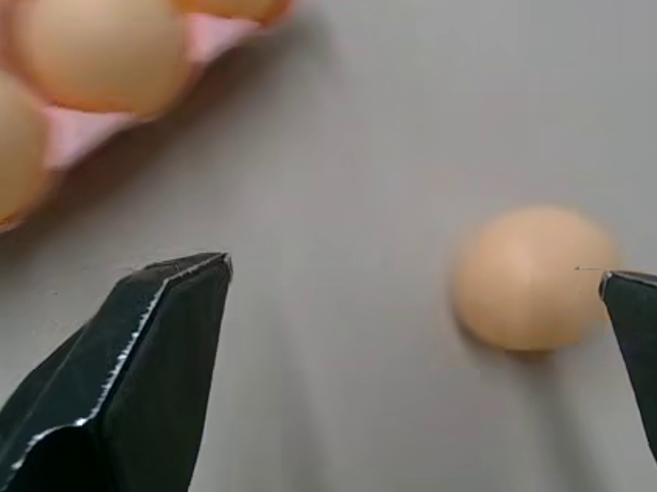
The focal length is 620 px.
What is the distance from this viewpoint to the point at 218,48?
6.79 inches

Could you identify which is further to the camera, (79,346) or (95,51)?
(95,51)

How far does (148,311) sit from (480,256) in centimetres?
9.0

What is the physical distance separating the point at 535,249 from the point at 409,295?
0.036m

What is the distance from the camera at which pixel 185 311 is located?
3.10 inches

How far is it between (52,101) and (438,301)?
0.107m

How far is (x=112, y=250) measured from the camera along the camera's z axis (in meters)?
0.156

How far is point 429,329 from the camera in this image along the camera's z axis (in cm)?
15.6

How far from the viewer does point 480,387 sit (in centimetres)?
15.1

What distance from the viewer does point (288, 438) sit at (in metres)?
0.137

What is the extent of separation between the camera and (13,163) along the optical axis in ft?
0.466

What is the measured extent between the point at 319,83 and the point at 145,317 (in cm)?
13.1

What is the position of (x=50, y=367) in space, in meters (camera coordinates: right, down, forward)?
(-0.028, 0.012, 0.064)

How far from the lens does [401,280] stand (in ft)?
0.528

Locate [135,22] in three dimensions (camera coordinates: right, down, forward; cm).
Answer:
(-4.7, -5.5, 15.3)

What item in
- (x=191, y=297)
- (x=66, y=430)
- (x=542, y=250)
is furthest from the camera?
(x=542, y=250)

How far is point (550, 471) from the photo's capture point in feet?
0.469

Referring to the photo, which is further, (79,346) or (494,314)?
(494,314)

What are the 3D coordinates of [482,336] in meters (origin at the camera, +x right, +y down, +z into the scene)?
(0.038, 0.022, 0.149)

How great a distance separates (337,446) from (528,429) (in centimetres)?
4.8

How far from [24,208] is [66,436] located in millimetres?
105

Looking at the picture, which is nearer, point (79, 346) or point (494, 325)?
point (79, 346)

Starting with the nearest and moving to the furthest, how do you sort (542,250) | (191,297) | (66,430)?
(66,430), (191,297), (542,250)
